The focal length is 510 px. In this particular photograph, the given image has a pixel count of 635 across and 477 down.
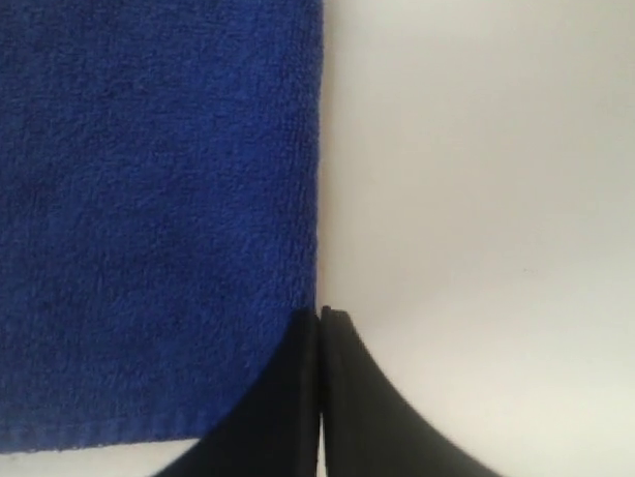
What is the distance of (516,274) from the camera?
0.499 ft

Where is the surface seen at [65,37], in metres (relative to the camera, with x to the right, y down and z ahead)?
(-0.059, -0.047, 0.119)

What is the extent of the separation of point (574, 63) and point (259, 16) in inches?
3.77

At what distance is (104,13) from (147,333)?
7.7cm

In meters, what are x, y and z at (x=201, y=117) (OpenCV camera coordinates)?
(-0.029, -0.030, 0.124)

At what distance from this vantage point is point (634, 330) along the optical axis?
0.530 feet

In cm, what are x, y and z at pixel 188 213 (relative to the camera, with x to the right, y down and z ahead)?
(-3.2, -0.6, 12.4)

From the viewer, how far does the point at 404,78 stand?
14.2cm

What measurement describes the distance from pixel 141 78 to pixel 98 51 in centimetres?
1.1

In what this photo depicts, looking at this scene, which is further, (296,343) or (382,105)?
(382,105)

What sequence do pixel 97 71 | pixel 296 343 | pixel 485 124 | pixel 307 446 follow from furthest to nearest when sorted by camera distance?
pixel 485 124
pixel 97 71
pixel 296 343
pixel 307 446

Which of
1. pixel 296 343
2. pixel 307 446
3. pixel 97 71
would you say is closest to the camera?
pixel 307 446

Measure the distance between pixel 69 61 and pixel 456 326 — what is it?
0.12 m

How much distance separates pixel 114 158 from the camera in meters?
0.12

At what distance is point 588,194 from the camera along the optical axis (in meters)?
0.16

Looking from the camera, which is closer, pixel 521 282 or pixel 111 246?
pixel 111 246

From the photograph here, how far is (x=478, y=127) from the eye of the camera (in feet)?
0.48

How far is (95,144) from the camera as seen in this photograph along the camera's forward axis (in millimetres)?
121

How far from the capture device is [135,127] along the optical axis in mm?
123

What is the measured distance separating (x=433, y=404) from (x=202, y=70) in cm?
11.1

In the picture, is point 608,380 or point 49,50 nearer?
point 49,50

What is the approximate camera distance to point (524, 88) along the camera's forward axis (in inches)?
5.89

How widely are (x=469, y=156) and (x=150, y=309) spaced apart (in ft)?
0.32
